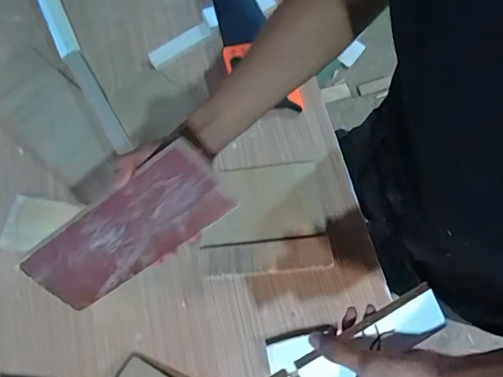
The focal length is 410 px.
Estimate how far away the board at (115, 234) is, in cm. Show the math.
Opposite edges: (50, 292), (212, 167)
Real size: about 21.9 cm
Size in pixels = sqrt((212 - 50)^2 + (292 - 167)^2) = 205 px
Depth = focal length * real size / size in pixels = 410 * 21.9 / 205 = 43.8 cm
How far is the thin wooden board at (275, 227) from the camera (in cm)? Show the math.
Opposite edges: (201, 236), (326, 223)
Real size: about 20.4 cm
Size in pixels = sqrt((326 - 201)^2 + (236 - 223)^2) = 126 px
Depth = focal length * real size / size in pixels = 410 * 20.4 / 126 = 66.4 cm
